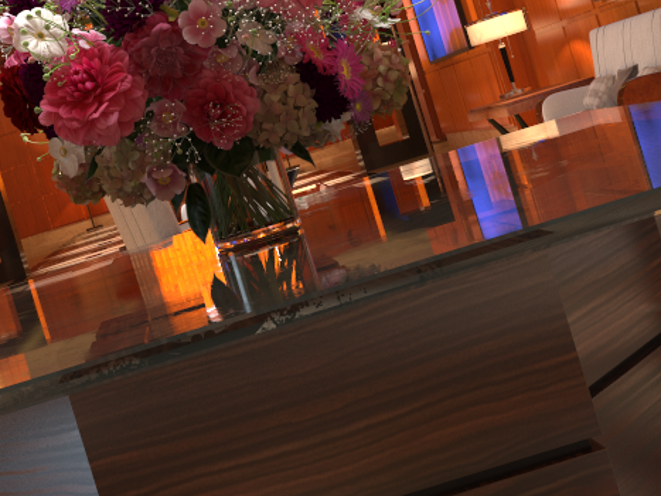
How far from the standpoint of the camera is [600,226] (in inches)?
47.1

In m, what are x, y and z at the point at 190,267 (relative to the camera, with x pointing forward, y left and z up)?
(1.83, 0.20, -0.03)

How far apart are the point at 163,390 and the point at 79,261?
15.8 meters

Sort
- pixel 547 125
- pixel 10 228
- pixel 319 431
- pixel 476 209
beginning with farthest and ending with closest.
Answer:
pixel 10 228 > pixel 547 125 > pixel 476 209 > pixel 319 431

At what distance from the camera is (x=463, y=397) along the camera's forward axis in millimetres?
1339

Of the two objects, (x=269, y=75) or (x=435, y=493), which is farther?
(x=269, y=75)

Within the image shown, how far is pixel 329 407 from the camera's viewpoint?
4.34 ft

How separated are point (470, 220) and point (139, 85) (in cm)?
54

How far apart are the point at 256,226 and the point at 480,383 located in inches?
25.6

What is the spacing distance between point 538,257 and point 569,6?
912 centimetres

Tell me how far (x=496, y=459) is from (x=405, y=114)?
16366 mm

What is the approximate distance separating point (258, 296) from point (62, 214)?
91.4 ft

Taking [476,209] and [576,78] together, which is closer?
[476,209]

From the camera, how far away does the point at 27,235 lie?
93.1ft

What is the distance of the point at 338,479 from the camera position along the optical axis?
133cm

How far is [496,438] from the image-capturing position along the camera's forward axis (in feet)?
4.42

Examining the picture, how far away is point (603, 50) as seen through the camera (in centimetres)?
888

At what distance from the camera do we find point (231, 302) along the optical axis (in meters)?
1.27

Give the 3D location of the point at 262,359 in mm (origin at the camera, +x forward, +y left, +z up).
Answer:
(1311, 71, -115)

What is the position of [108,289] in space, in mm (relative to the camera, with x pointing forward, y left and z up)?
(1856, 331, -63)

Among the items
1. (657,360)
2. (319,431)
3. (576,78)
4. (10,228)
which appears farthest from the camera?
(10,228)

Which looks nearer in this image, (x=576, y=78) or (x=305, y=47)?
(x=305, y=47)

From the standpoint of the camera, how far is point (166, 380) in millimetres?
1300
